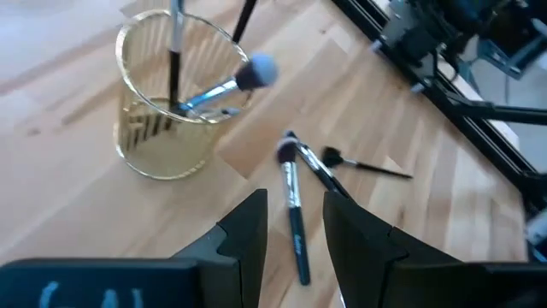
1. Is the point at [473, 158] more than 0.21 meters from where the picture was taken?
Yes
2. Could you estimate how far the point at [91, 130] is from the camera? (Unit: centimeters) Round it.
22 centimeters
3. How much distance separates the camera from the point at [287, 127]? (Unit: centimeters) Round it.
31 centimeters
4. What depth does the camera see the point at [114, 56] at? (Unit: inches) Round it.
10 inches
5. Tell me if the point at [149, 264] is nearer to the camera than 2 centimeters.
No
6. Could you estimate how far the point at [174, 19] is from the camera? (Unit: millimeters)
167 millimeters
